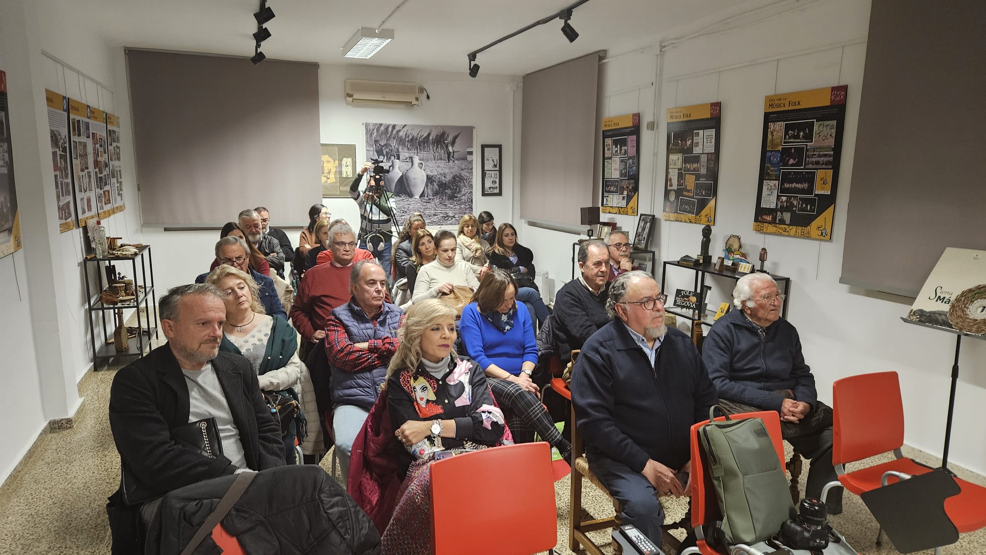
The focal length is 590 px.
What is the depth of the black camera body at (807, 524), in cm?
207.2
